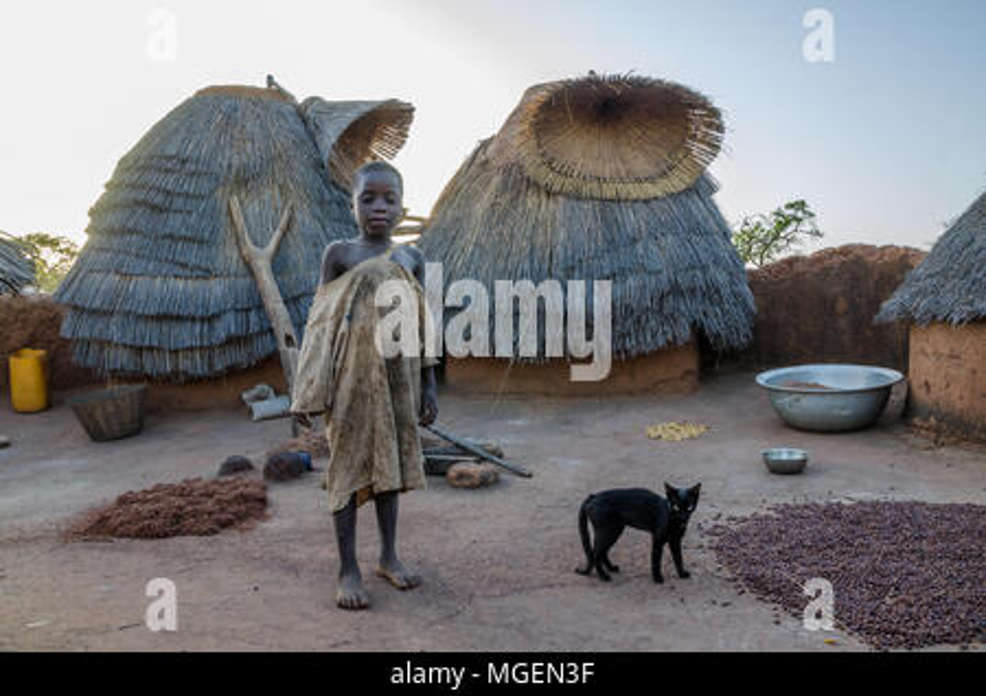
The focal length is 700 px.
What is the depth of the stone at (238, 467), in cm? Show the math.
Opposite edges: (217, 471), (253, 464)
Physical size ~ 27.4 cm
Size in pixels = sqrt((253 - 217)**2 + (471 - 464)**2) = 37 px
Depth = focal length * physical size / size in pixels = 700 * 27.4 / 37 = 518.4 cm
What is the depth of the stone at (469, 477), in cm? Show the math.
Opposite edges: (445, 475), (499, 475)
Physical size ~ 35.0 cm
Size in pixels = 499 - 445 = 54 px
Depth = focal length * physical size / size in pixels = 700 * 35.0 / 54 = 453.7 cm
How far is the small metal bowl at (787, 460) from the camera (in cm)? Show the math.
Opposite edges: (762, 459), (808, 459)
Physical size ~ 30.1 cm
Size in pixels = 808 - 762 = 46 px
Depth = focal length * physical size / size in pixels = 700 * 30.1 / 46 = 458.0 cm
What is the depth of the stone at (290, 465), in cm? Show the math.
Opposite edges: (263, 468), (312, 463)
Physical size ~ 34.2 cm
Size in pixels = sqrt((312 - 263)**2 + (468 - 463)**2) = 49 px
Depth = focal length * physical size / size in pixels = 700 * 34.2 / 49 = 488.6 cm
